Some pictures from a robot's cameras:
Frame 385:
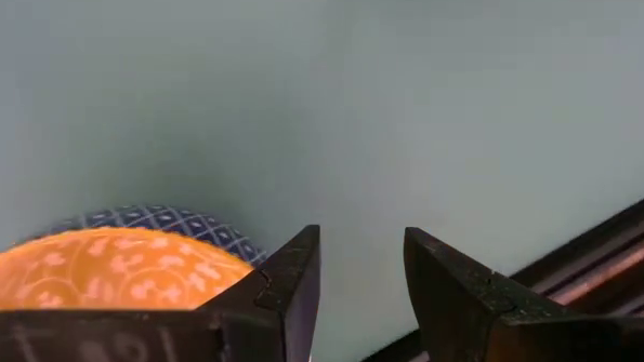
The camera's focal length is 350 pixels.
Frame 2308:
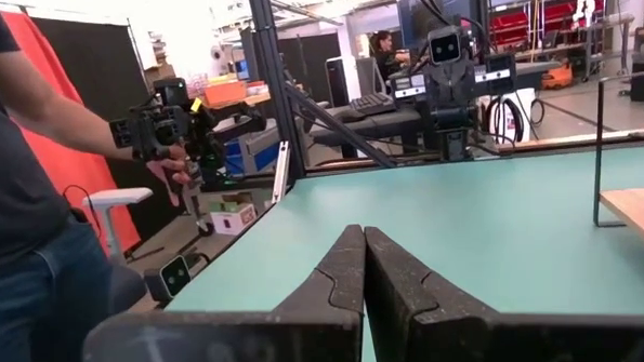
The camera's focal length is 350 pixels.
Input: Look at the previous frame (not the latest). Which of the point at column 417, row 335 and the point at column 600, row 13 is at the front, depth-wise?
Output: The point at column 600, row 13.
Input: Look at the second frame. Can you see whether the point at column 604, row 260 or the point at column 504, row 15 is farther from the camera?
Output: The point at column 504, row 15.
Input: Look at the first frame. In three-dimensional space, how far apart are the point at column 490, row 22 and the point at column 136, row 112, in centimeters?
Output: 16.7 cm.
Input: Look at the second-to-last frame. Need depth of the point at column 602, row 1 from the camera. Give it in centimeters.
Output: 17.4 cm.
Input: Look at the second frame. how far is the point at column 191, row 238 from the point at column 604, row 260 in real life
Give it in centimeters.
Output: 330.8 cm.
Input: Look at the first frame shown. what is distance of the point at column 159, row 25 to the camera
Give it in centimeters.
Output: 14.1 cm.
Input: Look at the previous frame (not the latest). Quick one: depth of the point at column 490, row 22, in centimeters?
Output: 16.5 cm.
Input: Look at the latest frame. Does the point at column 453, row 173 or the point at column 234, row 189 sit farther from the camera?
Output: The point at column 234, row 189.
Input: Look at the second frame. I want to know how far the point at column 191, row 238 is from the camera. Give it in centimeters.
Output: 327.9 cm.
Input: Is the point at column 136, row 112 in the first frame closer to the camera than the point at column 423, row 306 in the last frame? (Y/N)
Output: N.
